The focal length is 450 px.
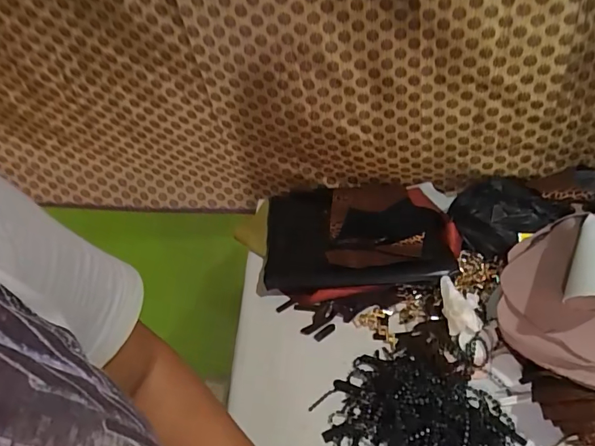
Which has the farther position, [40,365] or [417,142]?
[417,142]

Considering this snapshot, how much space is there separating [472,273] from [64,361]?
0.505 m

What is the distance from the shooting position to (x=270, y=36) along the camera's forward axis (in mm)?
592

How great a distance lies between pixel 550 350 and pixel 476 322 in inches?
3.45

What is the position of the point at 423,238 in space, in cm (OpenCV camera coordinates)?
(17.6, 2.2, 63.1)

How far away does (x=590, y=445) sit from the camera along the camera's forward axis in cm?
41.7

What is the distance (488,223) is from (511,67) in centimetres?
20.0

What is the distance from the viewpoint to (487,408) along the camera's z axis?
482 mm

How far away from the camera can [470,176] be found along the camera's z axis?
721mm

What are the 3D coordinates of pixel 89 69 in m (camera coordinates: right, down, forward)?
(-0.313, -0.231, 0.664)

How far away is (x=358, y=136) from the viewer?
68.9 cm

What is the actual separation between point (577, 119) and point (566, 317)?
31.0 centimetres

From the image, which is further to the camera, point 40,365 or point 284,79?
point 284,79

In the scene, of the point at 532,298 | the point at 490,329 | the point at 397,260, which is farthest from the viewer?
the point at 397,260

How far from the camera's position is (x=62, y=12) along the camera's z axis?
600mm

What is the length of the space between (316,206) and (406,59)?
0.242 metres

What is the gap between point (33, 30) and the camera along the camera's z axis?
2.045ft

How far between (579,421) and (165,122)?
0.661 meters

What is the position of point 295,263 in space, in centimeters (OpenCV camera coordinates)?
(-0.2, 5.5, 61.2)

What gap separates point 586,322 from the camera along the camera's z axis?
443mm

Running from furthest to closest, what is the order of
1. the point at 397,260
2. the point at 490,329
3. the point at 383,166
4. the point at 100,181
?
the point at 100,181 > the point at 383,166 > the point at 397,260 > the point at 490,329

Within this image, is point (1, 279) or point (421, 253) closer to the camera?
point (1, 279)

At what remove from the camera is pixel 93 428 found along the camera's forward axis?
0.184m
